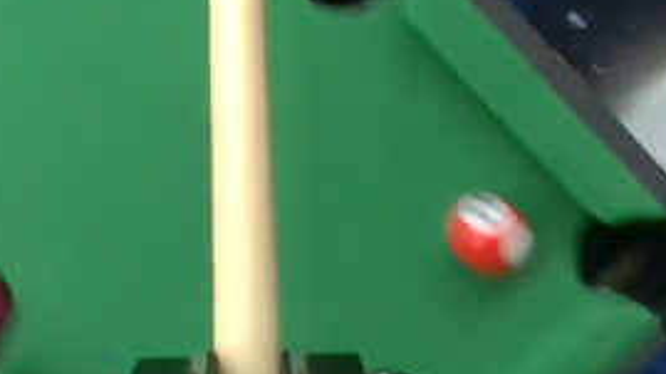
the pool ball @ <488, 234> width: 0.03 meters.
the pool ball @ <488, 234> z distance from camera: 0.37 meters.
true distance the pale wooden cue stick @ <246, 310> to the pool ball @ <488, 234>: 0.22 meters.
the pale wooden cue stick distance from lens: 0.16 meters.
